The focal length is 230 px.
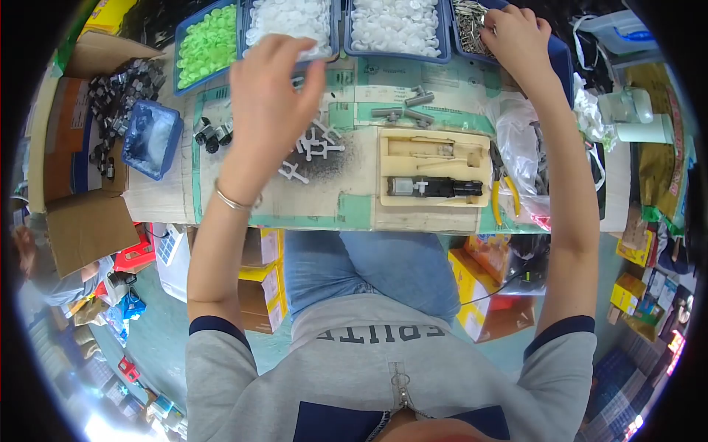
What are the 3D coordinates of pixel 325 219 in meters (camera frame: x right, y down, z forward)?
(-0.041, -0.002, 0.287)

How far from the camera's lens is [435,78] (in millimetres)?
241

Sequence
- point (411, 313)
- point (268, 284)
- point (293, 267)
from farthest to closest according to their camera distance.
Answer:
point (268, 284)
point (293, 267)
point (411, 313)

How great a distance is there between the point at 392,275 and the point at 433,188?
15.3cm

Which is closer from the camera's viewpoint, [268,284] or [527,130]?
[527,130]

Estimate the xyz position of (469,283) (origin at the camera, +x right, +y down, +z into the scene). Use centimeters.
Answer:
(41.2, 22.8, 74.3)

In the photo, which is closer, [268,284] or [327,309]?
[327,309]

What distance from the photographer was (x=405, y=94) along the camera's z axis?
0.247 metres

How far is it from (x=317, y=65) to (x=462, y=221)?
10.05 inches

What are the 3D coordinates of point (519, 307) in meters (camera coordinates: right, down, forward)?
(0.701, 0.375, 0.750)

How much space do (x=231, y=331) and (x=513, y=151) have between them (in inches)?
16.35

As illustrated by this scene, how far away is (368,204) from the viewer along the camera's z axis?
282mm

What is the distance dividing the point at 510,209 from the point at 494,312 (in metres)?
0.650

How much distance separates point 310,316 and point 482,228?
12.18 inches

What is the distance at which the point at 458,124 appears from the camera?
252 millimetres

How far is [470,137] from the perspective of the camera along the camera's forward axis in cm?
24.0

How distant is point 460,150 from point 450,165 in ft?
0.084

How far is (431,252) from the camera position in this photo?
347 mm

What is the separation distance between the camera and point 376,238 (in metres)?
0.324

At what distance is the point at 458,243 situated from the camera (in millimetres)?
977

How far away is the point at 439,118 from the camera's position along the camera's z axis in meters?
0.252

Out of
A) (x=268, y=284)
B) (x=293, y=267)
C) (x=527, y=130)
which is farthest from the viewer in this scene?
(x=268, y=284)

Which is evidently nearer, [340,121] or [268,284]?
[340,121]
